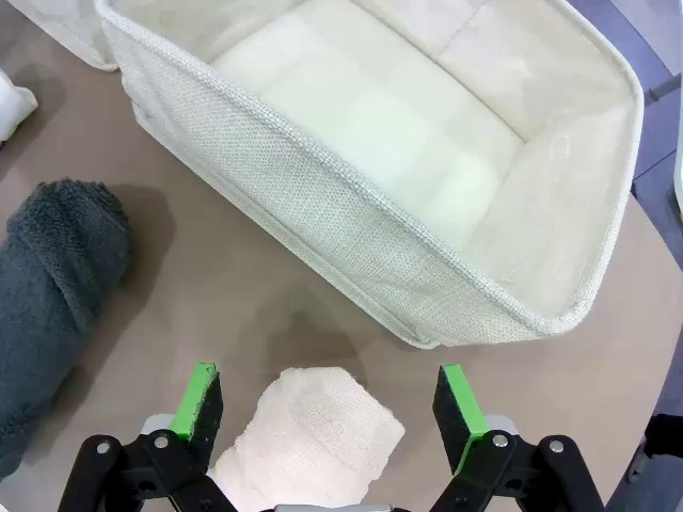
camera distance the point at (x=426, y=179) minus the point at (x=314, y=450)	104 mm
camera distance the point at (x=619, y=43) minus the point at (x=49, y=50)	1094 mm
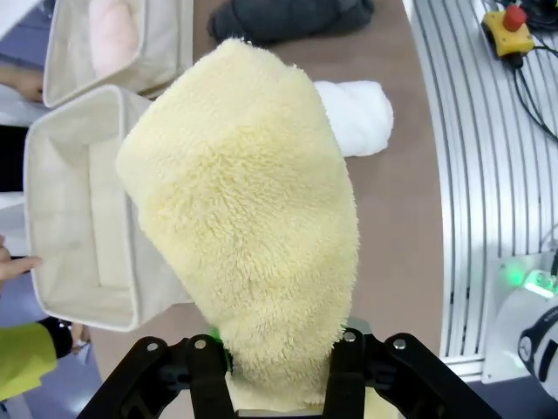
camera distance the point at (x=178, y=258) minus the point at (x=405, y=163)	-260 mm
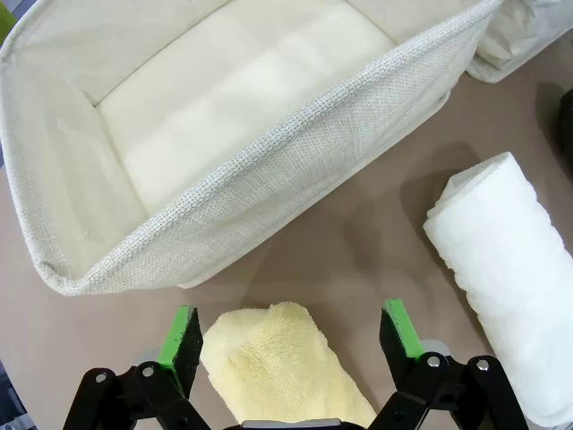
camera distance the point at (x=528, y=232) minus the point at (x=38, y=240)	31 mm
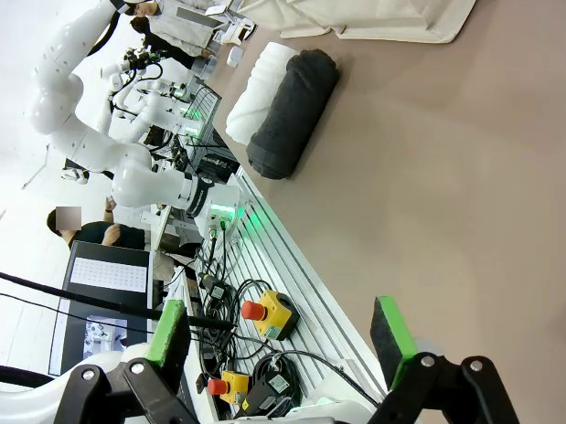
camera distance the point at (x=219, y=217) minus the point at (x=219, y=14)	-892 mm
